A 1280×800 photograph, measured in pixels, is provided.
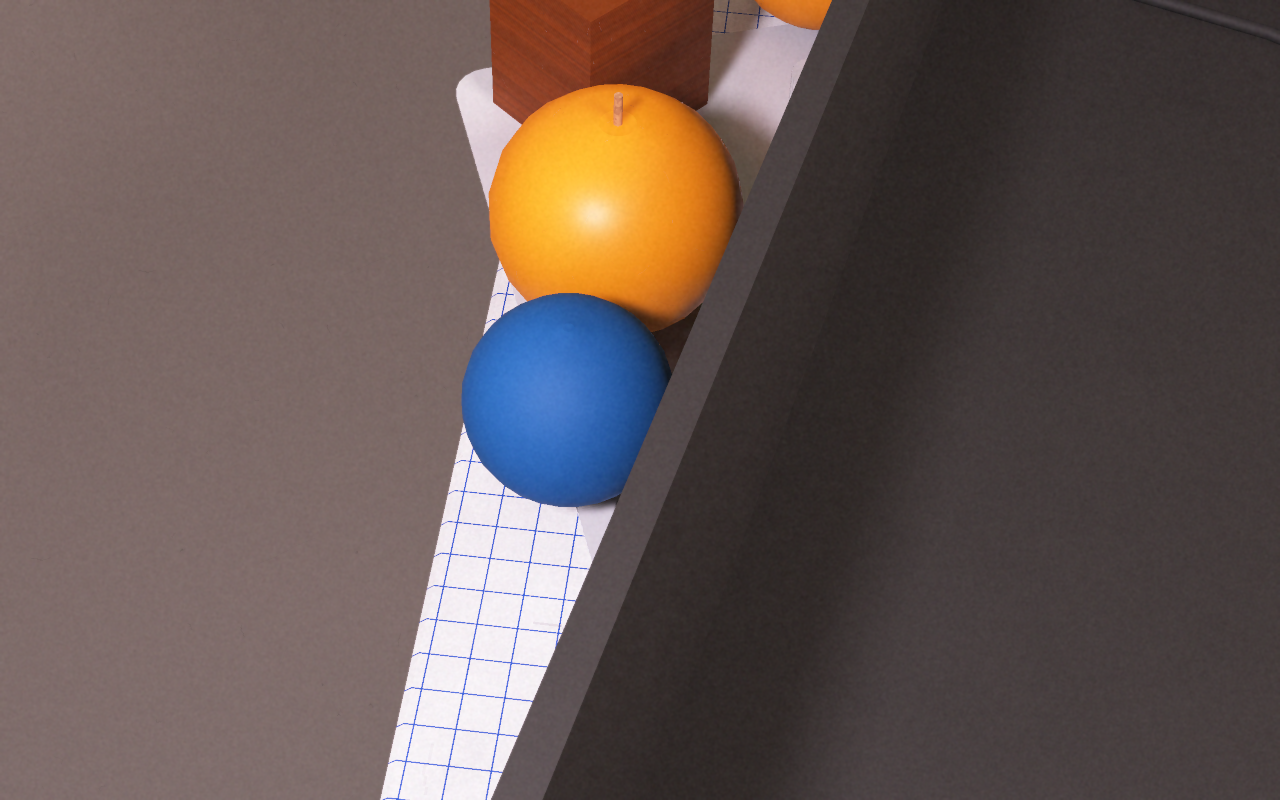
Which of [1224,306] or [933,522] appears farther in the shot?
[1224,306]

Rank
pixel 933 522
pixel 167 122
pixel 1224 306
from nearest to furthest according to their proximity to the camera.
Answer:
pixel 933 522 < pixel 1224 306 < pixel 167 122

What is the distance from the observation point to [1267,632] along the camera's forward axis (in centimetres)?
56.0

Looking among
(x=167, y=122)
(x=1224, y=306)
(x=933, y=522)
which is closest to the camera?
(x=933, y=522)

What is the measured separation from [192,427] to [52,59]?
46.6 centimetres

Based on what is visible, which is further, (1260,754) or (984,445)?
(984,445)

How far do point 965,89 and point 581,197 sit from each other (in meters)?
0.178

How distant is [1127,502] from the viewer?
0.587 metres

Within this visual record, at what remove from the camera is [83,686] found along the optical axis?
1.496 m

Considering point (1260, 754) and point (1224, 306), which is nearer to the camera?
point (1260, 754)

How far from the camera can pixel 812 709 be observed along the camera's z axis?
0.542 meters

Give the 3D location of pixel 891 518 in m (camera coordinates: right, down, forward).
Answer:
(0.069, 0.032, 0.582)

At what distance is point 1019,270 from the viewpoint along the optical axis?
0.644 m

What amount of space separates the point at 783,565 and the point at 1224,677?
0.118 meters

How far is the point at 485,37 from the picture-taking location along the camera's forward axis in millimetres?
1959

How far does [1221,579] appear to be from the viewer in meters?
0.571

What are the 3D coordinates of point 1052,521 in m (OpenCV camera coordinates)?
(0.113, 0.033, 0.583)

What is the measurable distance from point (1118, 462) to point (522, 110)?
0.219 metres

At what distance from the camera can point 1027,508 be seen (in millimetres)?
585

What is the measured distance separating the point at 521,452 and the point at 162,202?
1.327 meters

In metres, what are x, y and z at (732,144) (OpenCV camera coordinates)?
(0.030, -0.082, 0.680)

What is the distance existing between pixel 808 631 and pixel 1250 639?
0.381 ft

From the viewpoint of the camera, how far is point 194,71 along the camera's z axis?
6.294 feet
